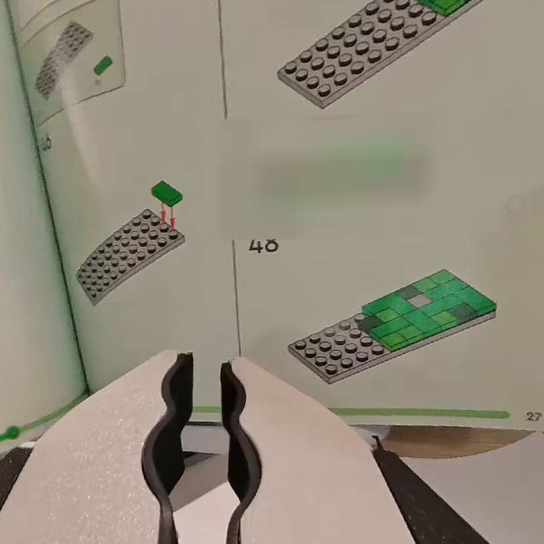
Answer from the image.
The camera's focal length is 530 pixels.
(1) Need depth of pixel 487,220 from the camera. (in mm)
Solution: 162 millimetres
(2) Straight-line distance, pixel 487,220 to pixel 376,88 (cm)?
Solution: 4.9 centimetres
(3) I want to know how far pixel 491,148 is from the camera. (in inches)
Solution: 6.4 inches
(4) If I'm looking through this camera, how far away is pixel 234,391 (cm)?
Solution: 10.9 centimetres
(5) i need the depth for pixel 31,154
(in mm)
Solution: 225 millimetres
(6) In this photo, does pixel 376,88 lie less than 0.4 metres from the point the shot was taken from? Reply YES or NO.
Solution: YES
